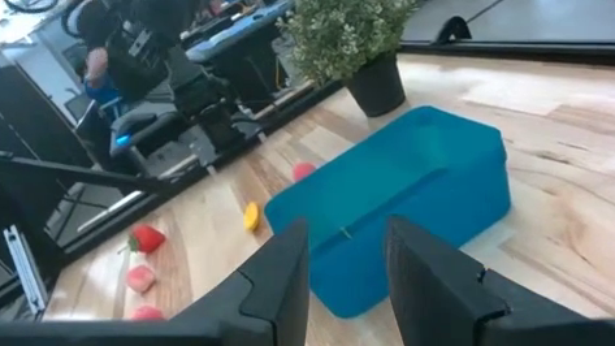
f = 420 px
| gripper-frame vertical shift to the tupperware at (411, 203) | down 3.1 in |
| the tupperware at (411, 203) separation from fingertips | 7.8 in |
